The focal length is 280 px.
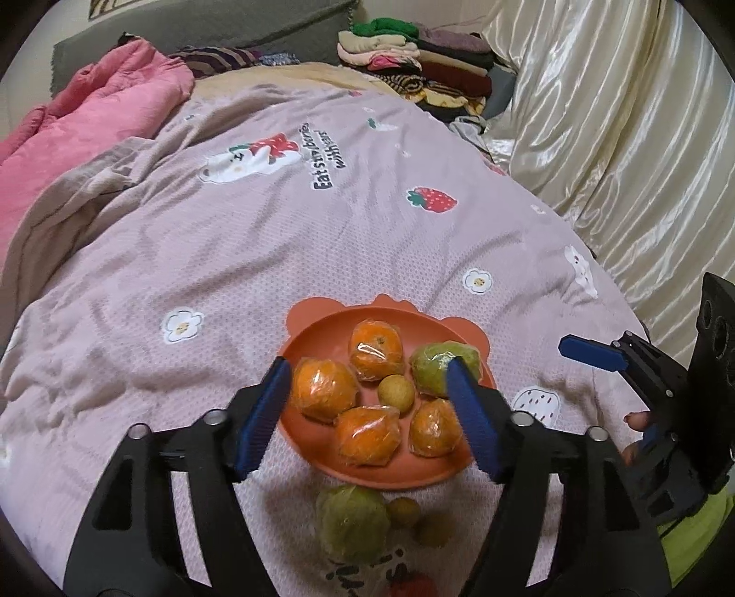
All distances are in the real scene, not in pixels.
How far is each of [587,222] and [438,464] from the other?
1.567 metres

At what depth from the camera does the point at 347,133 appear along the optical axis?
18.26 inches

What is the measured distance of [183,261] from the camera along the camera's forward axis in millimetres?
207

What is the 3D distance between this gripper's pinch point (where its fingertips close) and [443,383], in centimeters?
7.4

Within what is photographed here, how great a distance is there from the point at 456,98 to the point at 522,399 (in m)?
1.722

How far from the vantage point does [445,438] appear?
15.3cm

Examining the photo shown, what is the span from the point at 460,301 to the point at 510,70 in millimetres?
1878

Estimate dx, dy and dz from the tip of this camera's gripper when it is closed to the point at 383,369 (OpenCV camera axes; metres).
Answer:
(0.011, 0.016, 0.055)

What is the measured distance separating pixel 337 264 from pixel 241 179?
0.184 metres

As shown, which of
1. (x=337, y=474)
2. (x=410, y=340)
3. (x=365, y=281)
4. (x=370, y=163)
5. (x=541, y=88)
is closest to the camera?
(x=337, y=474)

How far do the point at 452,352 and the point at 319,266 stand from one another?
13.4cm

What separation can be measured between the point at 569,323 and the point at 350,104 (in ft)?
2.221

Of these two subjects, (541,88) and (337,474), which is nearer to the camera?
(337,474)

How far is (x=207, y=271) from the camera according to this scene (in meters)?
0.206

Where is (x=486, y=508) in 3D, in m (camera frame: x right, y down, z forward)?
(0.085, 0.154, 0.146)

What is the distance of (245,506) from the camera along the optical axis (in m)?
0.122

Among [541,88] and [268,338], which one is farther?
[541,88]

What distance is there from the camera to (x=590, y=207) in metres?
1.088

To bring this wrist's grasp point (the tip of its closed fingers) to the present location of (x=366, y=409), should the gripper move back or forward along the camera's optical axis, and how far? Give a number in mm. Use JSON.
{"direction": "forward", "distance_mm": 25}

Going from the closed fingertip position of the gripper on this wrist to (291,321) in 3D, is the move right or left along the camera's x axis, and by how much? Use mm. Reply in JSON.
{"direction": "left", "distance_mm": 55}

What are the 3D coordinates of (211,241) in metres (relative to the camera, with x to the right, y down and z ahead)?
(-0.144, -0.049, 0.229)

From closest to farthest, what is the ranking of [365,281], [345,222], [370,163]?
[365,281]
[345,222]
[370,163]

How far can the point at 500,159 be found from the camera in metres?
1.169

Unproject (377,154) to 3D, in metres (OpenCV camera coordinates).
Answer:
(0.016, -0.228, 0.421)

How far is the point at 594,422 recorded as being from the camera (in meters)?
0.195

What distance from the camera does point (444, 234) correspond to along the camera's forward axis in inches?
12.11

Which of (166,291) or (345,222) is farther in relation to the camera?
(345,222)
